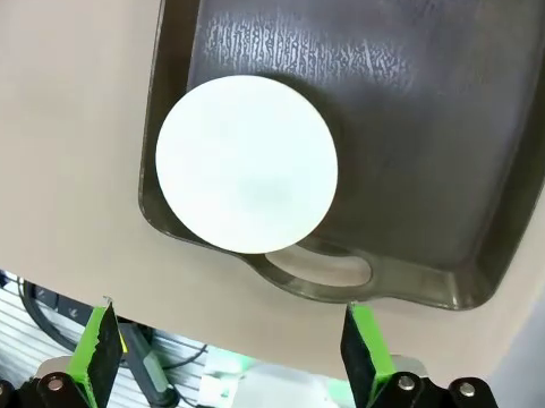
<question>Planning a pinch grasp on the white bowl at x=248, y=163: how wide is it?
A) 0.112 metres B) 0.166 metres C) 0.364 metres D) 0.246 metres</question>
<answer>A</answer>
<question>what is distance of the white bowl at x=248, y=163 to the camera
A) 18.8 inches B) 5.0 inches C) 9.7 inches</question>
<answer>C</answer>
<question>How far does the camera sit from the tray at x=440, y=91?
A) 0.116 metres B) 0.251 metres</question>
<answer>B</answer>
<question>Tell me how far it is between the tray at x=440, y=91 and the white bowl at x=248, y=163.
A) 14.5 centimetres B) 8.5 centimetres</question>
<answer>A</answer>
